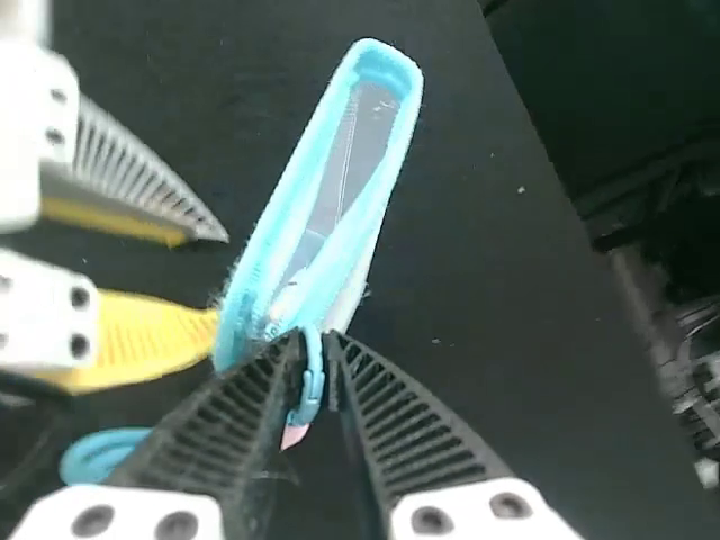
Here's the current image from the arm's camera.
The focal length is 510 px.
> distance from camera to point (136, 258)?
32.7 cm
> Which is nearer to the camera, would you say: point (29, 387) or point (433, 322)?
point (29, 387)
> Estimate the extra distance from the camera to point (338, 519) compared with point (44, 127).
19.0 cm
